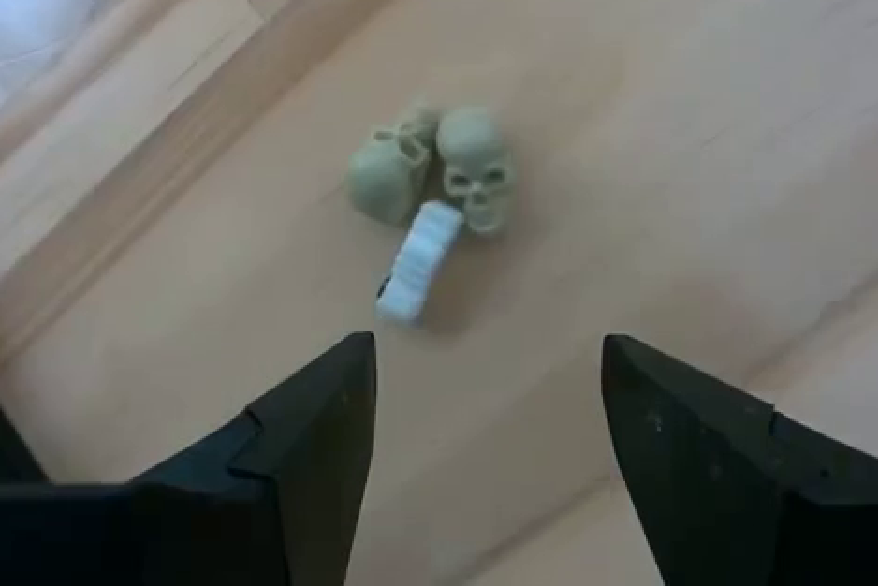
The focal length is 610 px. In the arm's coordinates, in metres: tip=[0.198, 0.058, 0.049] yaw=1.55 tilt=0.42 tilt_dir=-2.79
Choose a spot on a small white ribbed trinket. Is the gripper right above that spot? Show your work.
Small white ribbed trinket: pixel (422, 263)
Going straight down, the gripper lands at: (508, 331)
Error right in the image ≈ -0.021 m
Error up in the image ≈ 0.020 m
Image right, in the arm's axes = (cos(yaw), sin(yaw)) = (cos(1.55), sin(1.55)) = (0.021, 1.000)
Image up, in the arm's axes = (-sin(yaw), cos(yaw)) = (-1.000, 0.021)
Move = error right · image right + error up · image up = -0.021 · (0.021, 1.000) + 0.020 · (-1.000, 0.021) = (-0.020, -0.021) m
Target = tip + move = (0.198, 0.058) + (-0.020, -0.021) = (0.178, 0.037) m
Length of the move = √((-0.020)² + (-0.021)²) = 0.029 m
Lined up (within 0.02 m)? 0.029 ≥ 0.02, so no
